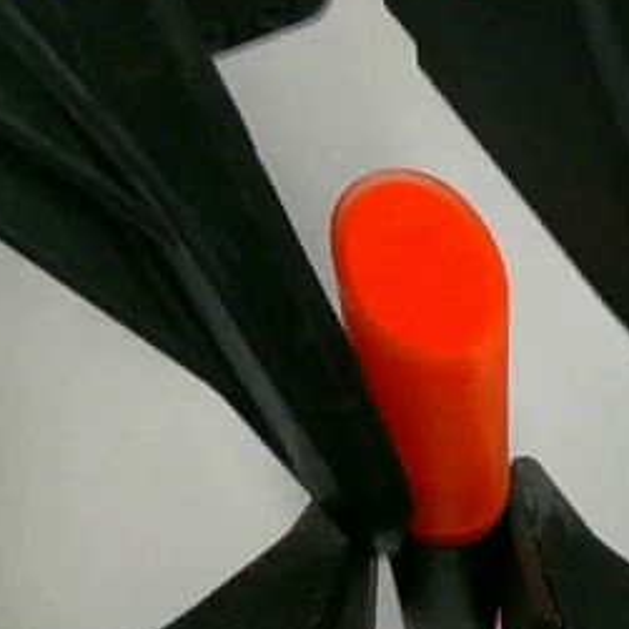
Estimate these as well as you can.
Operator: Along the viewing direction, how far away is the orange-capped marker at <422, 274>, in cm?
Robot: Approximately 8.8 centimetres
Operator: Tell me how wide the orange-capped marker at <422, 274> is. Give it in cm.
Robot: Approximately 1.3 centimetres
